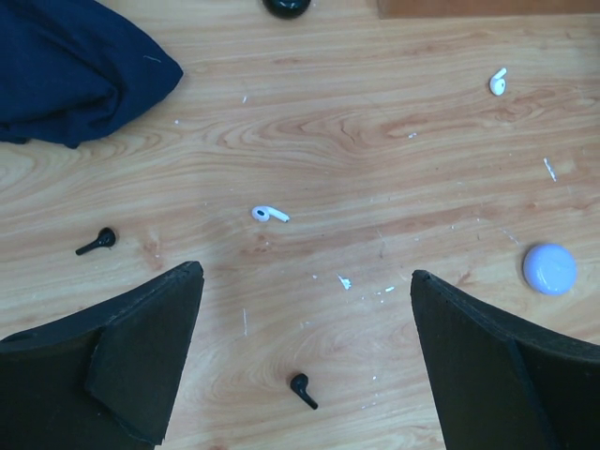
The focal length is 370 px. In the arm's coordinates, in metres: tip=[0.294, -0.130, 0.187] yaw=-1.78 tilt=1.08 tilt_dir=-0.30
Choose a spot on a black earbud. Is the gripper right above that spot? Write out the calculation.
Black earbud: pixel (298, 383)
Spot straight below the gripper: (274, 288)
Error right in the image ≈ 0.022 m
Error up in the image ≈ -0.077 m
Image right, in the arm's axes = (cos(yaw), sin(yaw)) = (cos(-1.78), sin(-1.78)) = (-0.208, -0.978)
Image up, in the arm's axes = (-sin(yaw), cos(yaw)) = (0.978, -0.208)
Move = error right × image right + error up × image up = 0.022 × (-0.208, -0.978) + (-0.077) × (0.978, -0.208) = (-0.080, -0.005) m
Target = tip + move = (0.294, -0.130) + (-0.080, -0.005) = (0.214, -0.135) m
Length of the move = √((-0.080)² + (-0.005)²) = 0.080 m
Lined up (within 0.02 m)? 0.080 ≥ 0.02, so no
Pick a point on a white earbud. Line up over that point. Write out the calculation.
White earbud: pixel (497, 83)
Spot straight below the gripper: (274, 288)
Error right in the image ≈ 0.221 m
Error up in the image ≈ 0.214 m
Image right, in the arm's axes = (cos(yaw), sin(yaw)) = (cos(-1.78), sin(-1.78)) = (-0.208, -0.978)
Image up, in the arm's axes = (-sin(yaw), cos(yaw)) = (0.978, -0.208)
Move = error right × image right + error up × image up = 0.221 × (-0.208, -0.978) + 0.214 × (0.978, -0.208) = (0.163, -0.261) m
Target = tip + move = (0.294, -0.130) + (0.163, -0.261) = (0.457, -0.391) m
Length of the move = √(0.163² + (-0.261)²) = 0.308 m
Lined up already (within 0.02 m)? 0.308 ≥ 0.02, so no
